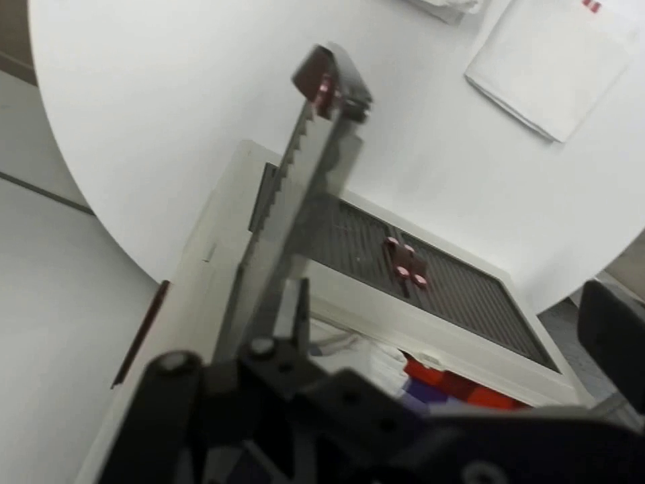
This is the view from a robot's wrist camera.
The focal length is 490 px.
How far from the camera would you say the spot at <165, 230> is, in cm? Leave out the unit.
74.6
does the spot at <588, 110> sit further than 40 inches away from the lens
no
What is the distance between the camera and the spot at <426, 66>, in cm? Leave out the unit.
63.2
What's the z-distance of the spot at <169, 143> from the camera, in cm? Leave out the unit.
68.6
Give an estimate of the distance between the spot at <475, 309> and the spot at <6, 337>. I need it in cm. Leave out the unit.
59.8
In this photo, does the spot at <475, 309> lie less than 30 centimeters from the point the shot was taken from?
no
